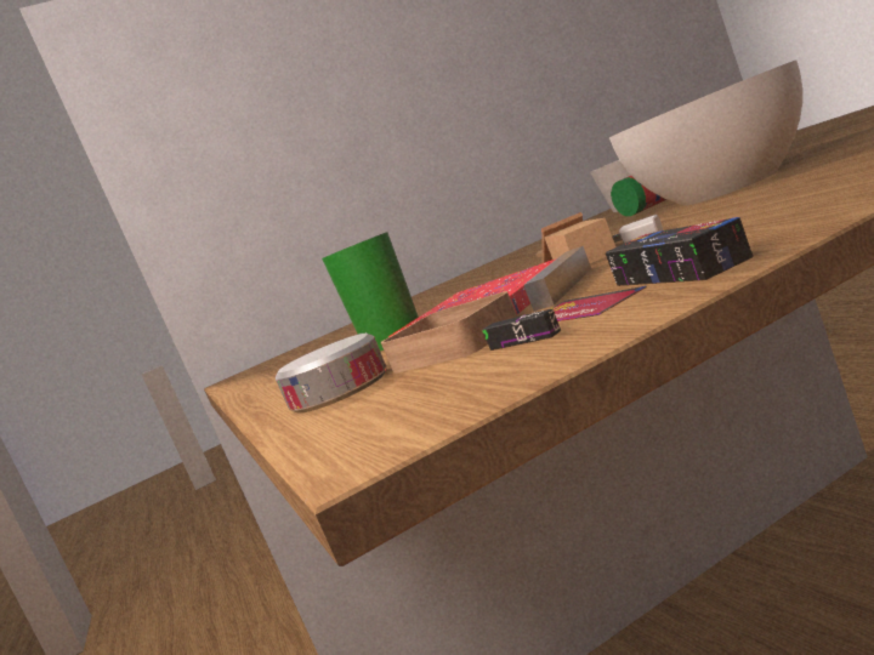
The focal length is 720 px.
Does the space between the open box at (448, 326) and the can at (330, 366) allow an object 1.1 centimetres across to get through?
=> no
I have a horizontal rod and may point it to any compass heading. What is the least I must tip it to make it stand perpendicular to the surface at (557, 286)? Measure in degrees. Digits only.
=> 0
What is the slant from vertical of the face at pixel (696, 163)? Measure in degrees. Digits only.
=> 29
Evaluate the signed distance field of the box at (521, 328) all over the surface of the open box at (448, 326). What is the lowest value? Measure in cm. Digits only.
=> 1.8
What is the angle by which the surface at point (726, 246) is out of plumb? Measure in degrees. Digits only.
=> 0
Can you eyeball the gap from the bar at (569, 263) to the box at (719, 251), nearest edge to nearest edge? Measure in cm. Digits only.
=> 5.4
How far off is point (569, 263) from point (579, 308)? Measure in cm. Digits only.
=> 13.1
